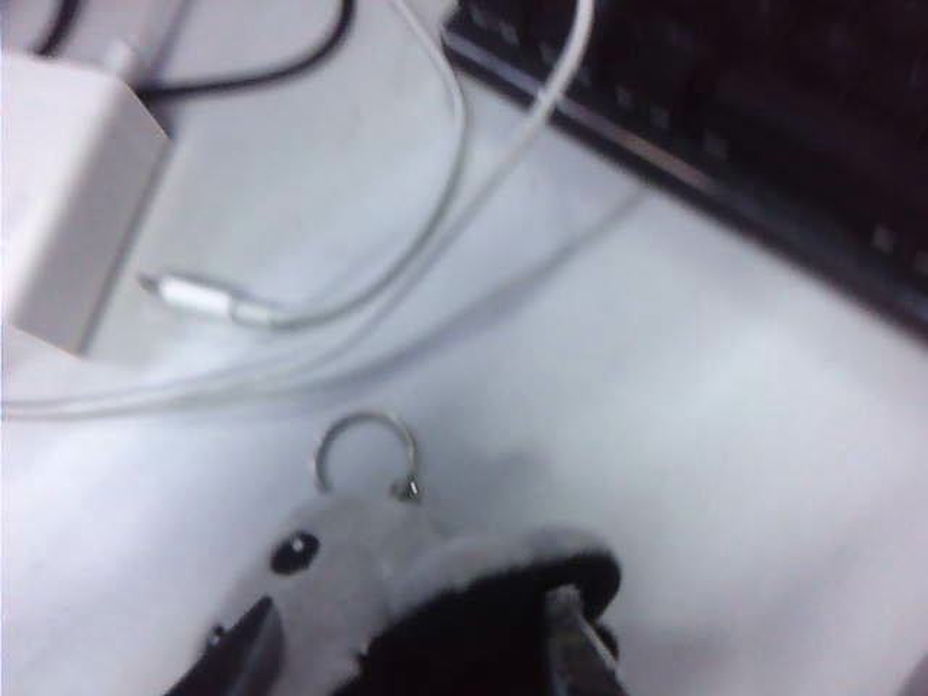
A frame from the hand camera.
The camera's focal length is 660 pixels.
**Question:** To move the power strip toward the frame edge it is already nearest, should the wrist yaw left or right?
**Answer:** right

**Question:** Where should a robot be, left or right of the power strip, to pull it away from the side edge of the picture it's nearest?
**Answer:** right

